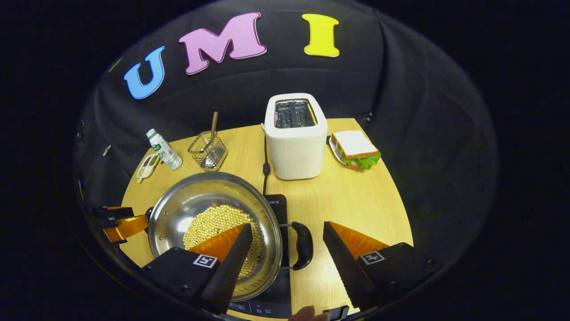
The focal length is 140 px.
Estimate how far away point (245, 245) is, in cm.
11.3
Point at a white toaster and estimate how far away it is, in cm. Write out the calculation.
Location: (295, 121)
Endpoints: (267, 138), (326, 134)
Span in pixels = √((326 − 267)² + (138 − 134)²) = 59 px
Real span ≈ 11.0 cm
Depth = focal length × real span ÷ span in pixels = 140 × 11.0 ÷ 59 = 26.1 cm
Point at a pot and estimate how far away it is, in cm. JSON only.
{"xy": [210, 188], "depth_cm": 25.8}
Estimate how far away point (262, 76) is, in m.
0.505
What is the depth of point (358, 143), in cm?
35.4
